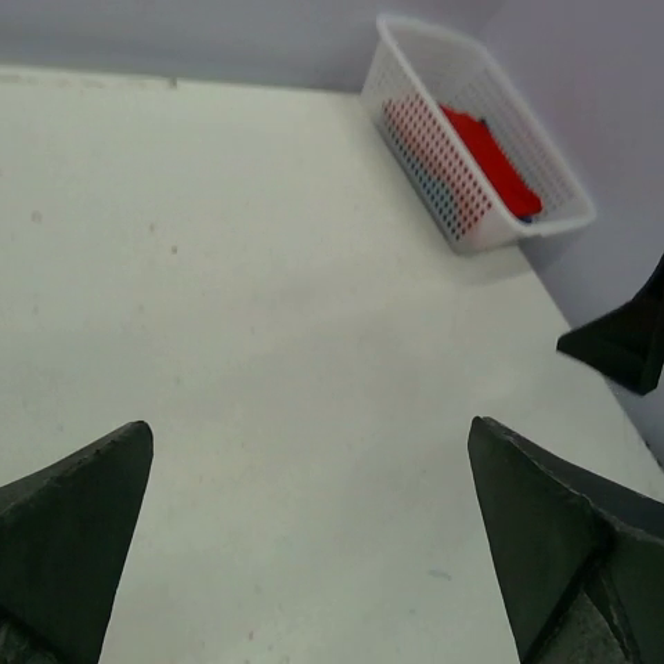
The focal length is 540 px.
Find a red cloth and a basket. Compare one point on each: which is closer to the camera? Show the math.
Red cloth: at (487, 152), depth: about 80.2 cm
Basket: at (417, 125), depth: about 68.4 cm
Compare the depths: 68.4 < 80.2
Closer: basket
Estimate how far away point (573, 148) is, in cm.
78.9
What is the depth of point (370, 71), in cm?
72.9
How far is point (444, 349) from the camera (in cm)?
60.4
